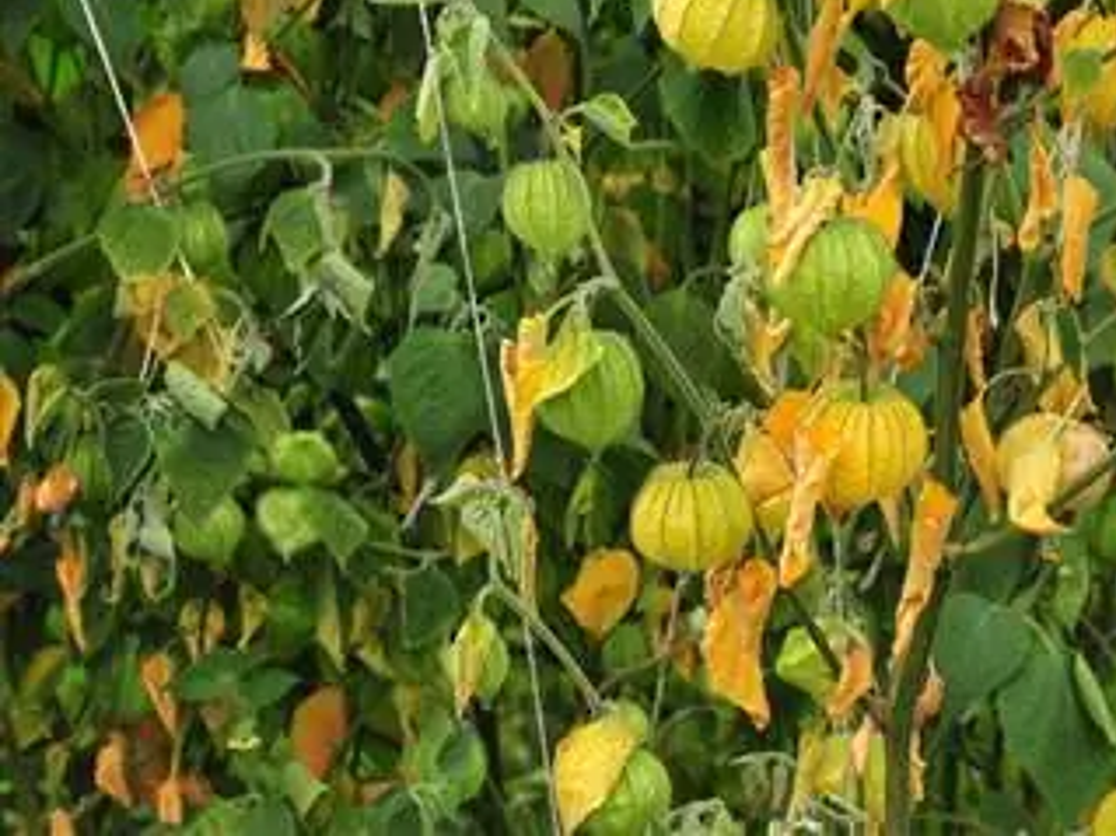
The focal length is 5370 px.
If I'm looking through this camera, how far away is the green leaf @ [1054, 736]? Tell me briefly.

Seen from the camera, the green leaf @ [1054, 736] lies at a depth of 2.05 m.

